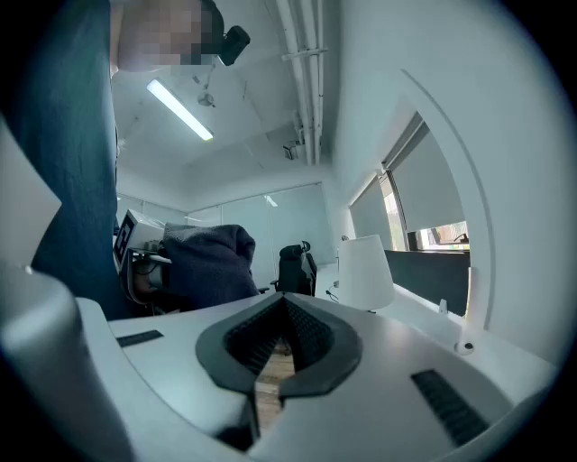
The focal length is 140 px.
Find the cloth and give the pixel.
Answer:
(208, 261)

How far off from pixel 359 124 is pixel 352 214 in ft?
5.735

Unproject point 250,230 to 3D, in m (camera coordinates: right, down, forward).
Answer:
(-0.903, 0.057, 3.150)

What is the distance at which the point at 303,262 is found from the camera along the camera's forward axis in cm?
227.7

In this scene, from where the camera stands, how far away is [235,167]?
3390 millimetres

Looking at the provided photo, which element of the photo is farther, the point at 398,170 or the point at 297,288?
the point at 297,288

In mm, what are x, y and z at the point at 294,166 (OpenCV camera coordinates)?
(141, -1469, 3081)

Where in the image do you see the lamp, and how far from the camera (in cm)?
(364,270), 29.4 cm

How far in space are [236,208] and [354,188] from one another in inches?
106.87

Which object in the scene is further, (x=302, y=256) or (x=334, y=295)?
(x=302, y=256)

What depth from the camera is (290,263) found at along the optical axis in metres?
2.003

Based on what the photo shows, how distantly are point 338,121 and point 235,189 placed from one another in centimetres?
276.4

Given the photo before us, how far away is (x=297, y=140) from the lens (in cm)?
285.8

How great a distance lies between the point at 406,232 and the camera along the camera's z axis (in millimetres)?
976

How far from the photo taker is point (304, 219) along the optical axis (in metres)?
2.931

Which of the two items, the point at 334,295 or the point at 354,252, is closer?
the point at 354,252

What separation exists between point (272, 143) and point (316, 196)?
1.774 m

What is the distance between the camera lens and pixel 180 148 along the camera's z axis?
257.2cm

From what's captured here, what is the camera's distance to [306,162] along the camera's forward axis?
3.032m
